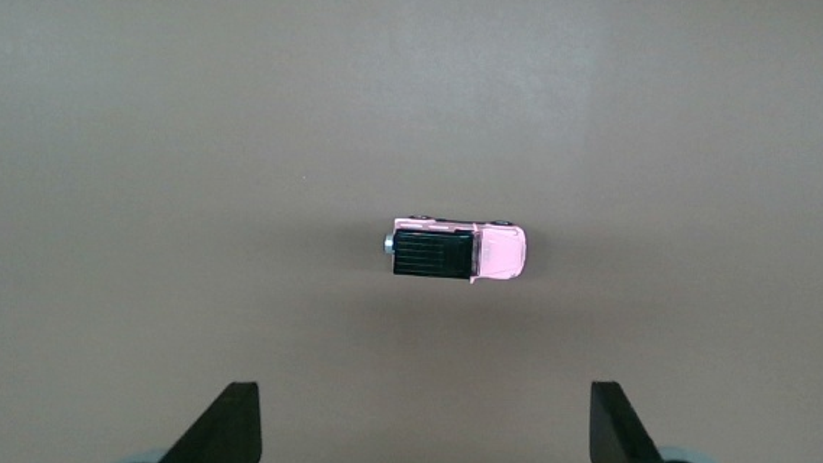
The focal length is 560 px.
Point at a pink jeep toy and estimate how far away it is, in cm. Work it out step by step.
Location: (443, 248)
Endpoints: (385, 244), (523, 254)
Size in pixels = √((523 − 385)² + (254 − 244)²) = 138 px
Physical size ≈ 12.9 cm
Depth = focal length × physical size ÷ size in pixels = 560 × 12.9 ÷ 138 = 52.3 cm
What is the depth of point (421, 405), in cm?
56.7
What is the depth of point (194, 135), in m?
0.550
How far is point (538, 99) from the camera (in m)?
0.539
